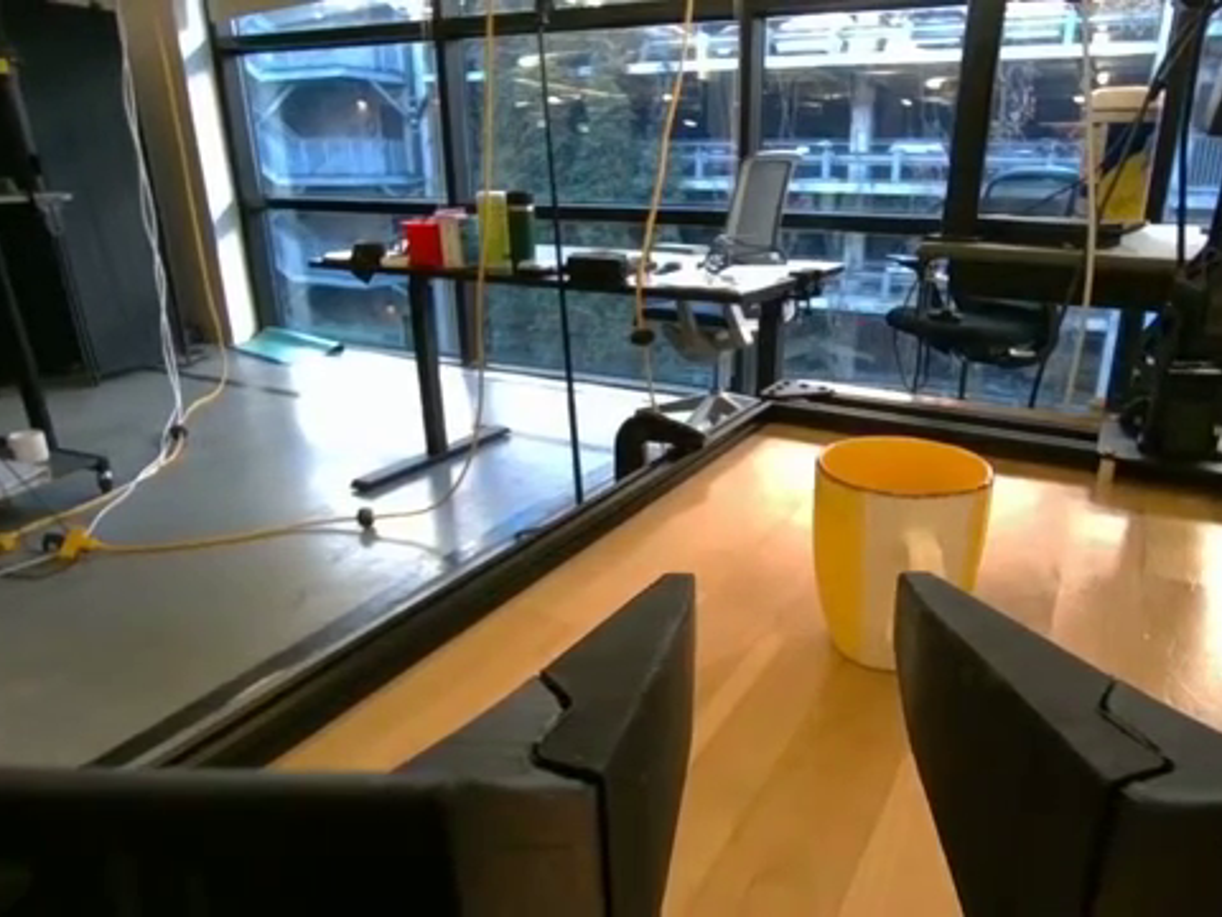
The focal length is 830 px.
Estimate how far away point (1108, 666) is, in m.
0.431
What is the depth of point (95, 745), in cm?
163.3
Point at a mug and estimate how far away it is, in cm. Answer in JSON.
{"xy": [922, 513], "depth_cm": 37.3}
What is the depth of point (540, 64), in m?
3.293
